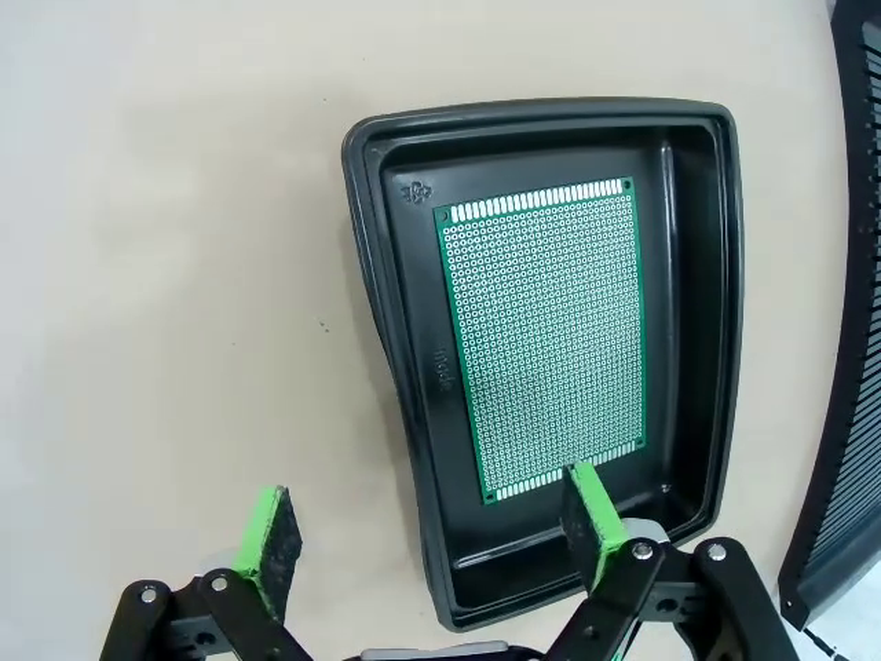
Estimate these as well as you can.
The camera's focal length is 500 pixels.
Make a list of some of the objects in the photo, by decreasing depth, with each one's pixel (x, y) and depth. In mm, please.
1. black plastic tray: [483, 563], 197 mm
2. green perforated circuit board: [544, 287], 171 mm

